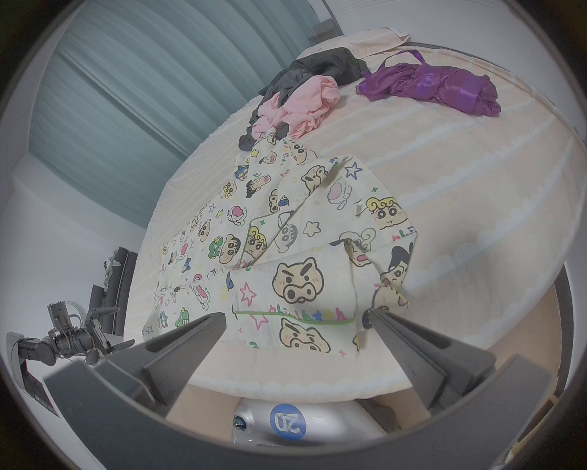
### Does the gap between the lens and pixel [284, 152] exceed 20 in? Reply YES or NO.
NO

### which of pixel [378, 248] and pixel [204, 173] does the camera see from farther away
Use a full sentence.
Of pixel [378, 248] and pixel [204, 173], the more remote from the camera is pixel [204, 173].

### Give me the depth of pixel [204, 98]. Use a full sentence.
Pixel [204, 98] sits 39.4 in from the camera.

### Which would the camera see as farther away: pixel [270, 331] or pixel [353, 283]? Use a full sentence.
From the camera's viewpoint, the farther of pixel [270, 331] and pixel [353, 283] is pixel [270, 331].

